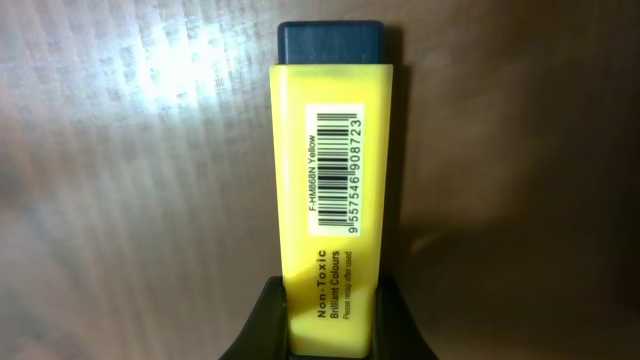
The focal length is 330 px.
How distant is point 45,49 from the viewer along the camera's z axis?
0.274ft

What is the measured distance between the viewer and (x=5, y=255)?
0.367 ft

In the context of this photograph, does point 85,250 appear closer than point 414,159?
No

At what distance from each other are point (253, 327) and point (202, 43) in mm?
66

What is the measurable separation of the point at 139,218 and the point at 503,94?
10.6 centimetres

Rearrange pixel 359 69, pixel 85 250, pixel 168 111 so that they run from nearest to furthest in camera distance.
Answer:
pixel 359 69 < pixel 168 111 < pixel 85 250

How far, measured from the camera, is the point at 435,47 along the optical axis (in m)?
0.072

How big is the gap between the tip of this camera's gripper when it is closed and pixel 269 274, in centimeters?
1.7

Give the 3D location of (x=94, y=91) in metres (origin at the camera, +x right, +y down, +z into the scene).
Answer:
(-0.061, -0.024, 0.086)

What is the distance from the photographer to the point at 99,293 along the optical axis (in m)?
0.113

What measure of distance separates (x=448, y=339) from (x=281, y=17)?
0.338ft

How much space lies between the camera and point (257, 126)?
0.275 ft

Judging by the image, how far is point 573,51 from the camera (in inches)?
2.71

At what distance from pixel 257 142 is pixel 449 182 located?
0.051 metres

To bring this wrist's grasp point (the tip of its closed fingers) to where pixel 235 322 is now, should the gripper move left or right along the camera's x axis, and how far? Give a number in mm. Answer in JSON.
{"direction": "left", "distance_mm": 28}

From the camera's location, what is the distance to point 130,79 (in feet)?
0.274

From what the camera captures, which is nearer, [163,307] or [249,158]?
[249,158]

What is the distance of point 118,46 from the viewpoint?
3.19 inches

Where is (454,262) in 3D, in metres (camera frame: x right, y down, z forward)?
(0.037, 0.023, 0.091)

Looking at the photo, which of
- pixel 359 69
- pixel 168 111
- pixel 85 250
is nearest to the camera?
pixel 359 69

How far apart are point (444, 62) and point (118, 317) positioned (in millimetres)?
133

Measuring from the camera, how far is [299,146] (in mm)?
68

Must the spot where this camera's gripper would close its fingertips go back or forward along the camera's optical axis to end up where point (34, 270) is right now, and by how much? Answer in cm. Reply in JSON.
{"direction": "forward", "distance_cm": 1.8}

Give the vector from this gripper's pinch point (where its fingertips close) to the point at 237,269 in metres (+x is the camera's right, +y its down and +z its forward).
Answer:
(-0.026, -0.006, 0.006)

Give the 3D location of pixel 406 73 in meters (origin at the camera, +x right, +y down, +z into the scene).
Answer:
(0.019, -0.025, 0.075)
